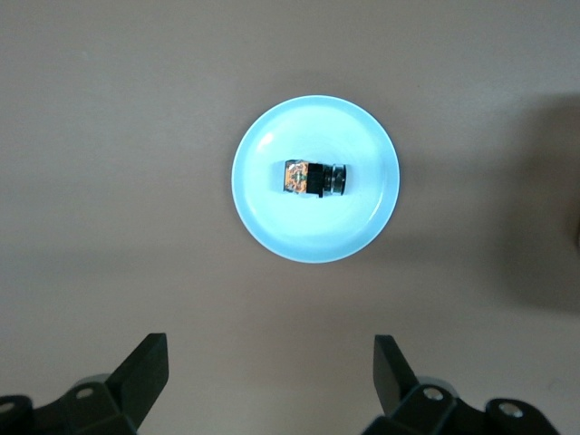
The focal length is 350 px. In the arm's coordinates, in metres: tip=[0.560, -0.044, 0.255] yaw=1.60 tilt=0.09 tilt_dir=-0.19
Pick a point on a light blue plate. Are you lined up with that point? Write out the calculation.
Light blue plate: pixel (306, 228)
Going straight down, the gripper lands at: (288, 235)
Error right in the picture: about 0.021 m
Error up in the picture: about 0.007 m
Picture right, in the arm's axes = (cos(yaw), sin(yaw)) = (cos(1.60), sin(1.60)) = (-0.029, 1.000)
Picture up, in the arm's axes = (-sin(yaw), cos(yaw)) = (-1.000, -0.029)
Move = error right * picture right + error up * picture up = 0.021 * (-0.029, 1.000) + 0.007 * (-1.000, -0.029) = (-0.008, 0.021) m
Target = tip + move = (0.560, -0.044) + (-0.008, 0.021) = (0.552, -0.023) m
Length of the move = sqrt((-0.008)^2 + 0.021^2) = 0.022 m
Lined up (within 0.02 m)? 0.022 >= 0.02, so no
